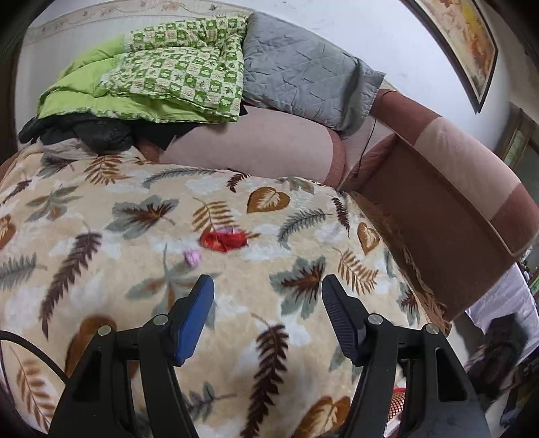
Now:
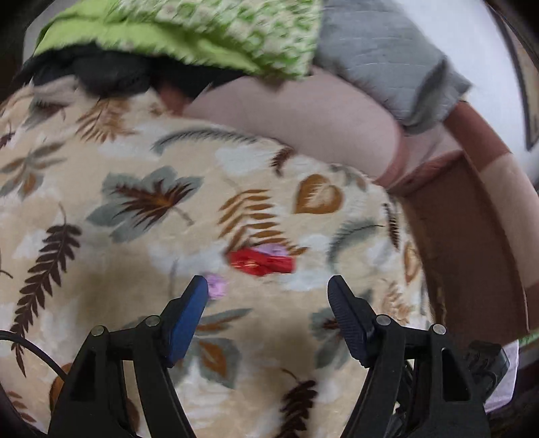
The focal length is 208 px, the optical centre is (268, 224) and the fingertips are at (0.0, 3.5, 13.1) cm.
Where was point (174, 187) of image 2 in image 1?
[161, 206]
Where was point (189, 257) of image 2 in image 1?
[175, 242]
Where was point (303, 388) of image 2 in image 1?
[274, 330]
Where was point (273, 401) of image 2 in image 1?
[248, 340]
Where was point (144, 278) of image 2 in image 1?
[146, 256]
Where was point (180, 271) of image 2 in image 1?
[169, 249]
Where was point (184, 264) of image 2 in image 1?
[172, 245]
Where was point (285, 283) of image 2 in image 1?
[245, 256]
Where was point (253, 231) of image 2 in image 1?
[217, 226]
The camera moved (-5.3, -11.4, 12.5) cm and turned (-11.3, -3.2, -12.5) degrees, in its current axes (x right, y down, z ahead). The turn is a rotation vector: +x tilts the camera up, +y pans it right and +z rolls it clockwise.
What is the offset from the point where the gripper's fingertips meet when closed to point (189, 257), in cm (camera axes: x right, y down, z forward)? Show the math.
In image 1: (175, 242)
Lens distortion: small
Without the rotation = (175, 242) rotated by (11.3, 3.2, 12.5) degrees = (190, 182)
Disparity in y = 182 - 257 = -75 px
Pixels from centre = 182 - 224 = -42 px
Depth = (focal length · move down - pixels from centre · move ahead) / disparity = (208 · (-11.4) - (-42) · 12.5) / (-75) = (-2371.2 - (-525)) / (-75) = -1846.2 / (-75) = 24.6 cm
Right of the camera ≈ -9.9 cm
Down from the camera ≈ 4.1 cm
Offset = (right, down, depth) - fingertips = (-9.9, 4.1, 24.6) - (0.0, 3.5, 13.1) = (-9.9, 0.6, 11.5) cm
Between the fingers? no
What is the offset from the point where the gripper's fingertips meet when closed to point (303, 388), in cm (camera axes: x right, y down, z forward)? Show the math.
In image 1: (274, 330)
Lens distortion: too large to triangulate
Depth ≈ 21.7 cm
Right of the camera ≈ 4.8 cm
Down from the camera ≈ 22.7 cm
Offset = (right, down, depth) - fingertips = (4.8, 22.7, 21.7) - (0.0, 3.5, 13.1) = (4.8, 19.2, 8.6) cm
Between the fingers? no
